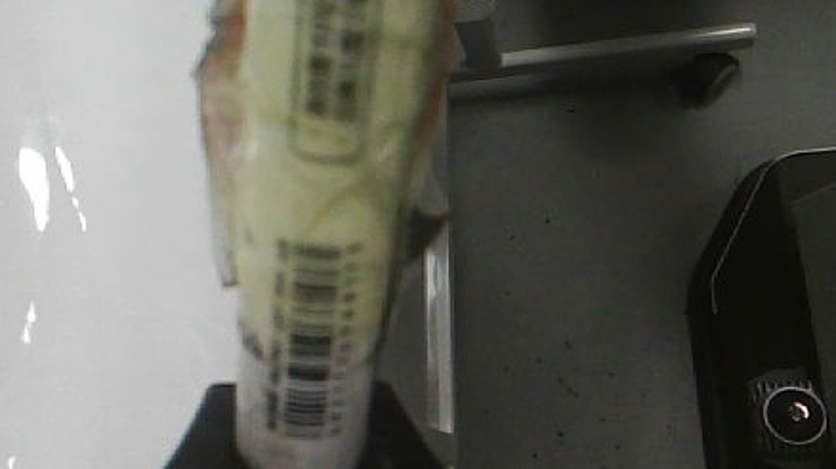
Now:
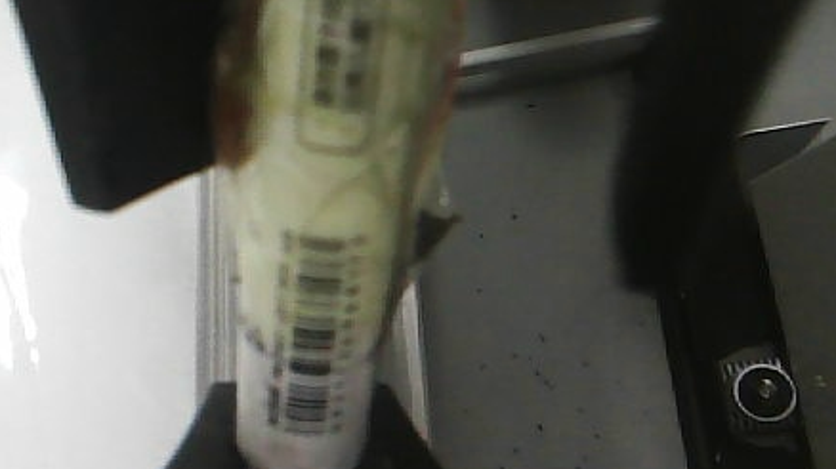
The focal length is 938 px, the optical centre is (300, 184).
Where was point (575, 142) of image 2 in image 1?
[614, 151]
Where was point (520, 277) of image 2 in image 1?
[549, 283]
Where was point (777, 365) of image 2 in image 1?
[809, 388]
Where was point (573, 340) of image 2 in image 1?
[599, 349]
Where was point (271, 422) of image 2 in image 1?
moved
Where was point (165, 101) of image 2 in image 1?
moved
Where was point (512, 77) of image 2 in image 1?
[554, 82]
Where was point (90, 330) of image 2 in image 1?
[156, 285]
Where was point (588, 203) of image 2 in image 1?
[624, 213]
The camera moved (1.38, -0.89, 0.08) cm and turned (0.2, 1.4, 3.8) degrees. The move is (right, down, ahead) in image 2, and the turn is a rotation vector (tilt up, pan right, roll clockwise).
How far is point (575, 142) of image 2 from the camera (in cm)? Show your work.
Same point in image 1: (614, 151)
Lens distortion: small
With the camera's turn undone = (614, 151) rotated by (-0.2, -1.4, -3.8) degrees = (586, 135)
Shift in x = 586 - 575 = 11 px
Pixels from centre = 586 - 300 = 286 px
Depth = (focal length * move right - pixels from centre * move ahead) / shift = (938 * 1.38 - 286 * 0.08) / 11 = (1294.44 - 22.88) / 11 = 1271.56 / 11 = 115.6 cm
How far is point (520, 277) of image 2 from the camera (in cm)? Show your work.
Same point in image 1: (549, 283)
Lens distortion: small
With the camera's turn undone = (549, 283) rotated by (-0.2, -1.4, -3.8) degrees = (531, 270)
Shift in x = 531 - 520 = 11 px
Pixels from centre = 531 - 300 = 231 px
Depth = (focal length * move right - pixels from centre * move ahead) / shift = (938 * 1.38 - 231 * 0.08) / 11 = (1294.44 - 18.48) / 11 = 1275.96 / 11 = 116.0 cm
